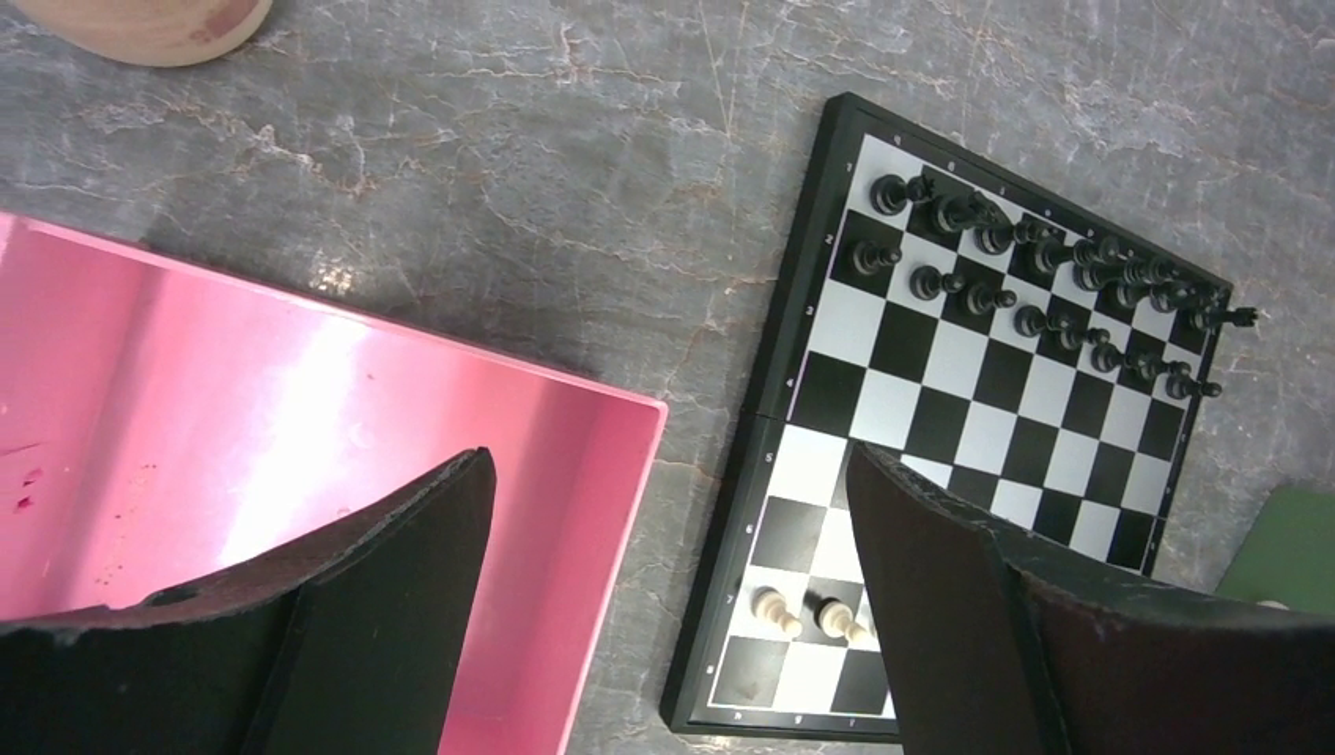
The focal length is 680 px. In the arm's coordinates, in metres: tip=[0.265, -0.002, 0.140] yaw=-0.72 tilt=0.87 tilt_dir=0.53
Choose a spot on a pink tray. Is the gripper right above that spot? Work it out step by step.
Pink tray: pixel (224, 409)
Going straight down, the gripper lands at: (557, 404)
Error right in the picture ≈ -0.113 m
Error up in the picture ≈ 0.002 m
Picture right, in the arm's axes = (cos(yaw), sin(yaw)) = (cos(-0.72), sin(-0.72)) = (0.752, -0.659)
Picture up, in the arm's axes = (-sin(yaw), cos(yaw)) = (0.659, 0.752)
Move = error right × picture right + error up × picture up = -0.113 × (0.752, -0.659) + 0.002 × (0.659, 0.752) = (-0.084, 0.076) m
Target = tip + move = (0.265, -0.002) + (-0.084, 0.076) = (0.181, 0.074) m
Distance to move = √((-0.084)² + 0.076²) = 0.113 m
Lined up (within 0.02 m)? 0.113 ≥ 0.02, so no
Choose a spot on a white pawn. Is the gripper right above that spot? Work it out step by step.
White pawn: pixel (772, 606)
Going straight down, the gripper lands at: (557, 404)
Error right in the picture ≈ 0.088 m
Error up in the picture ≈ -0.089 m
Picture right, in the arm's axes = (cos(yaw), sin(yaw)) = (cos(-0.72), sin(-0.72)) = (0.752, -0.659)
Picture up, in the arm's axes = (-sin(yaw), cos(yaw)) = (0.659, 0.752)
Move = error right × picture right + error up × picture up = 0.088 × (0.752, -0.659) + (-0.089) × (0.659, 0.752) = (0.008, -0.125) m
Target = tip + move = (0.265, -0.002) + (0.008, -0.125) = (0.273, -0.127) m
Distance to move = √(0.008² + (-0.125)²) = 0.125 m
Lined up (within 0.02 m)? 0.125 ≥ 0.02, so no
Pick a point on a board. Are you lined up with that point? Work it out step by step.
Board: pixel (1044, 436)
Going straight down, the gripper lands at: (557, 404)
Error right in the picture ≈ 0.246 m
Error up in the picture ≈ -0.024 m
Picture right, in the arm's axes = (cos(yaw), sin(yaw)) = (cos(-0.72), sin(-0.72)) = (0.752, -0.659)
Picture up, in the arm's axes = (-sin(yaw), cos(yaw)) = (0.659, 0.752)
Move = error right × picture right + error up × picture up = 0.246 × (0.752, -0.659) + (-0.024) × (0.659, 0.752) = (0.169, -0.180) m
Target = tip + move = (0.265, -0.002) + (0.169, -0.180) = (0.434, -0.182) m
Distance to move = √(0.169² + (-0.180)²) = 0.247 m
Lined up (within 0.02 m)? 0.247 ≥ 0.02, so no
